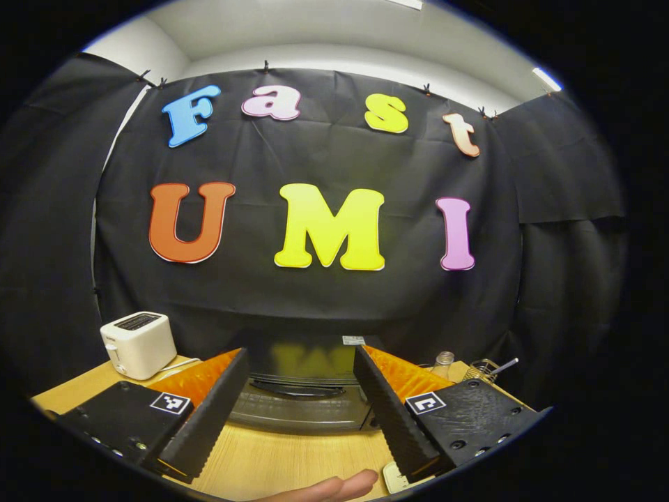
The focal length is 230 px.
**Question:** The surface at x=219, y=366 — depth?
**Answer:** Approximately 10.3 centimetres.

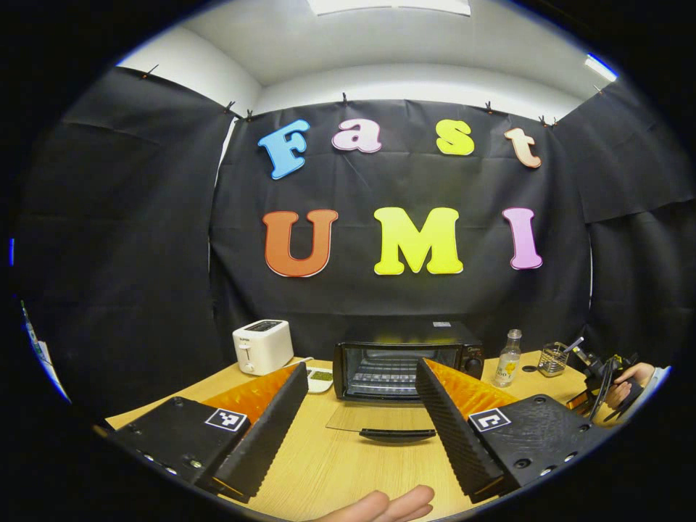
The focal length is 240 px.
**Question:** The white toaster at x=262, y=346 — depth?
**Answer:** Approximately 61.0 centimetres.

